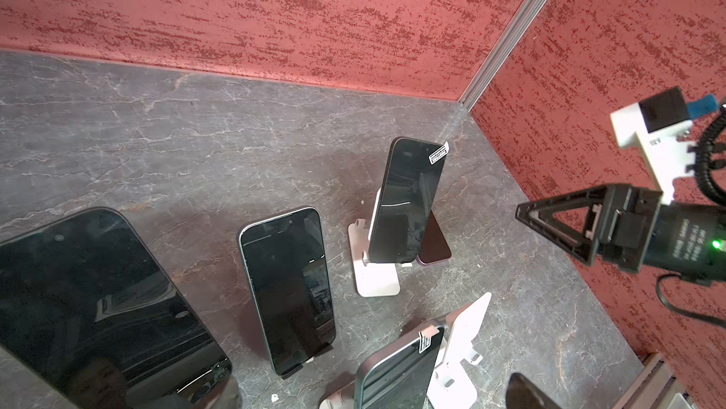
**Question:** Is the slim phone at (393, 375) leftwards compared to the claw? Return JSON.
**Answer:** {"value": false}

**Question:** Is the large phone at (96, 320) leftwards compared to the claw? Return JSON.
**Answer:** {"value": true}

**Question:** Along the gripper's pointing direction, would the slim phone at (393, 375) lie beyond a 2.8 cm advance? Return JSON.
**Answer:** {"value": true}

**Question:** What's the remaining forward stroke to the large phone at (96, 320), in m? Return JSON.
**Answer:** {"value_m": 0.056}

